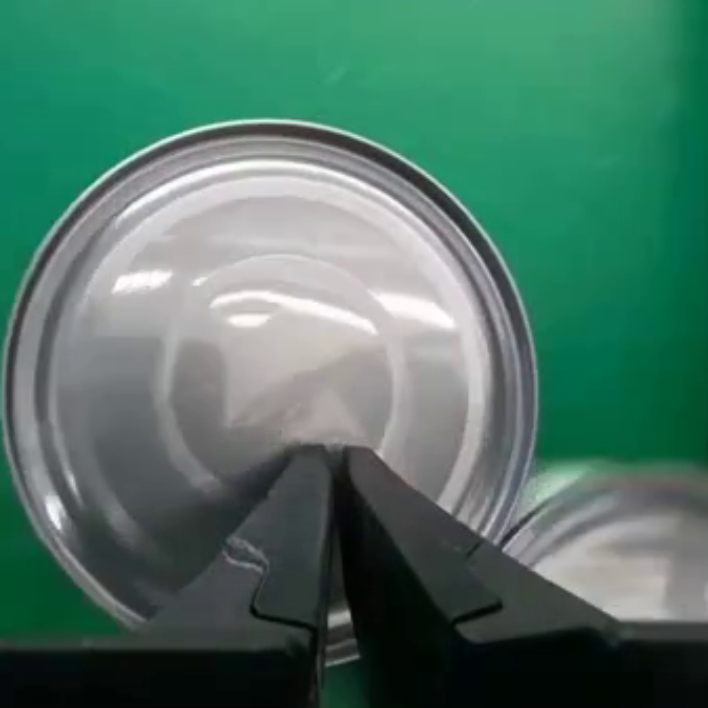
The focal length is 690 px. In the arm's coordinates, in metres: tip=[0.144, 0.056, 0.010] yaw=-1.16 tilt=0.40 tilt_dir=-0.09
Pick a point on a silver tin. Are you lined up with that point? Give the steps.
Silver tin: pixel (244, 347)
Spot straight below the gripper: (306, 471)
Gap right in the image: about -0.016 m
Gap up in the image: about 0.023 m
Image right, in the arm's axes = (cos(yaw), sin(yaw)) = (cos(-1.16), sin(-1.16)) = (0.399, -0.917)
Image up, in the arm's axes = (-sin(yaw), cos(yaw)) = (0.917, 0.399)
Move = gap right * image right + gap up * image up = -0.016 * (0.399, -0.917) + 0.023 * (0.917, 0.399) = (0.015, 0.024) m
Target = tip + move = (0.144, 0.056) + (0.015, 0.024) = (0.159, 0.080) m
Length of the move = sqrt(0.015^2 + 0.024^2) = 0.028 m
Lined up (within 0.02 m)? 0.028 >= 0.02, so no
